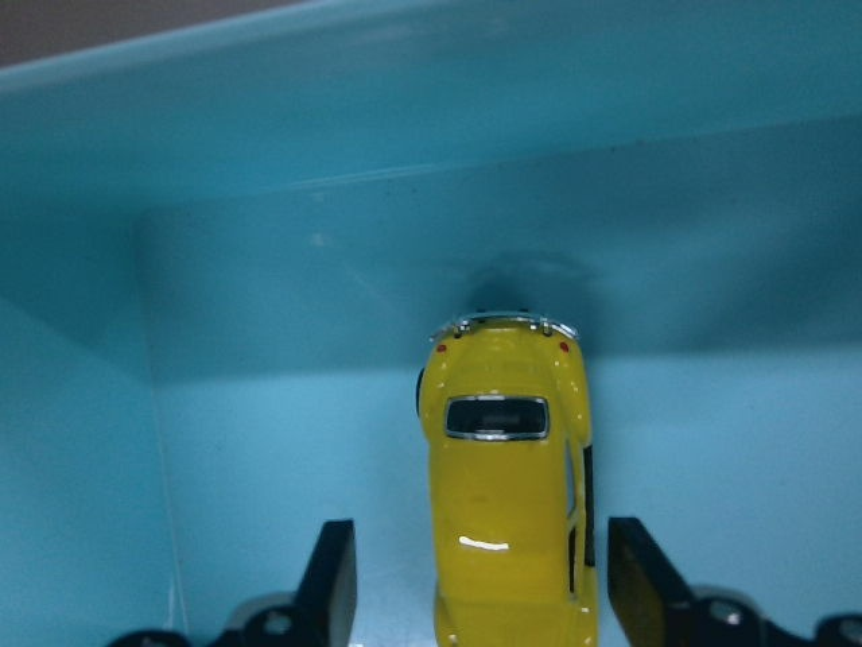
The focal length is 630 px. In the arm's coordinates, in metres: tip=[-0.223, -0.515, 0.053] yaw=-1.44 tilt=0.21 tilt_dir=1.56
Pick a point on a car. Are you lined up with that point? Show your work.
Car: pixel (501, 387)
Spot straight below the gripper: (486, 527)
Gap right in the picture ≈ 0.004 m
Gap up in the picture ≈ 0.039 m
Picture right, in the arm's axes = (cos(yaw), sin(yaw)) = (cos(-1.44), sin(-1.44)) = (0.130, -0.991)
Picture up, in the arm's axes = (-sin(yaw), cos(yaw)) = (0.991, 0.130)
Move = gap right · picture right + gap up · picture up = 0.004 · (0.130, -0.991) + 0.039 · (0.991, 0.130) = (0.039, 0.001) m
Goal = tip + move = (-0.223, -0.515) + (0.039, 0.001) = (-0.184, -0.514) m
Length of the move = √(0.039² + 0.001²) = 0.039 m
Lined up (within 0.02 m)? 0.039 ≥ 0.02, so no
